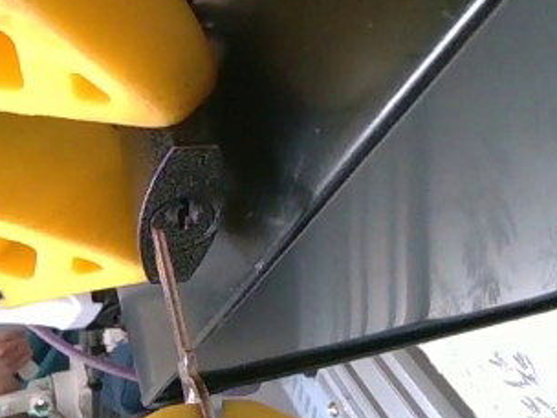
Verify: the spot at (41, 66) has smaller depth from the camera than the spot at (367, 407). -> Yes.
Verify: the spot at (339, 116) has smaller depth from the camera than the spot at (21, 253). -> Yes.
Verify: the spot at (506, 400) has smaller depth from the camera than the padlock at (185, 208). -> No.
Guess how far the spot at (143, 48) is from the lens. Give it in cm. A rough figure will do. Digits only. -> 10
Please tell me the depth of the spot at (72, 43) as seen from the camera. Give it in cm. A rough figure will do. Digits only. -> 9
Roughly how far is the spot at (367, 407) from the spot at (339, 116) in the actual scene, in cm? A rough figure will do. Digits only. -> 39
